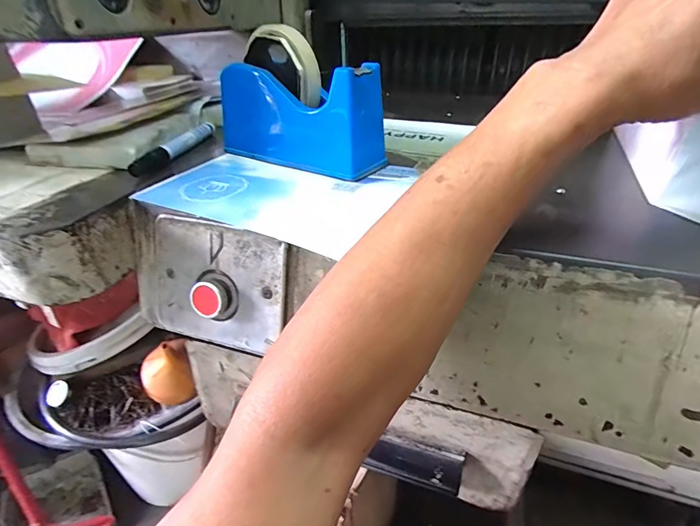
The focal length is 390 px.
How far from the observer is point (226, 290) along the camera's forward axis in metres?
0.30

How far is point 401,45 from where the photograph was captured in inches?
32.53

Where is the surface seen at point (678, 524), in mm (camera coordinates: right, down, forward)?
(744, 592, 875)

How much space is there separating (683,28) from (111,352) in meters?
0.85

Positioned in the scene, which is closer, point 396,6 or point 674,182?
point 674,182

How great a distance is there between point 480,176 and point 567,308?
10.3 cm

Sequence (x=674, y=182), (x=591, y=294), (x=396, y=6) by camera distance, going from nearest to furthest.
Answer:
(x=591, y=294), (x=674, y=182), (x=396, y=6)

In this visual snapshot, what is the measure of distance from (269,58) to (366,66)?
0.324 ft

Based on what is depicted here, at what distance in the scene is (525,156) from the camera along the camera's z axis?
192mm

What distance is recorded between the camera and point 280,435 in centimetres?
17.0

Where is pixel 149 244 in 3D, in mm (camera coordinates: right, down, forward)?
(-165, -15, 317)

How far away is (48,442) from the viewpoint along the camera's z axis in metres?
0.63

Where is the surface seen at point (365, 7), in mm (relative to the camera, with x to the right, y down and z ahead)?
(29, -476, 721)

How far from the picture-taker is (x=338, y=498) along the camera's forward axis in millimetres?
186

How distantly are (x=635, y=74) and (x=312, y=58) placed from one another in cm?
23.5

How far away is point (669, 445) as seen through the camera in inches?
9.05

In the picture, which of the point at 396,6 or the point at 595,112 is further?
the point at 396,6

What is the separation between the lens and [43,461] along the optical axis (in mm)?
970

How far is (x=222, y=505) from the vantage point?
15.7 centimetres

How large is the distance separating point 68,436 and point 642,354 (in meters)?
0.80

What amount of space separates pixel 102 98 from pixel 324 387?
0.66 m

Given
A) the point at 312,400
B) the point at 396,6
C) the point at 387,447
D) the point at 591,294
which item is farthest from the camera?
the point at 396,6

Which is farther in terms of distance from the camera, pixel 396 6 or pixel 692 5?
pixel 396 6
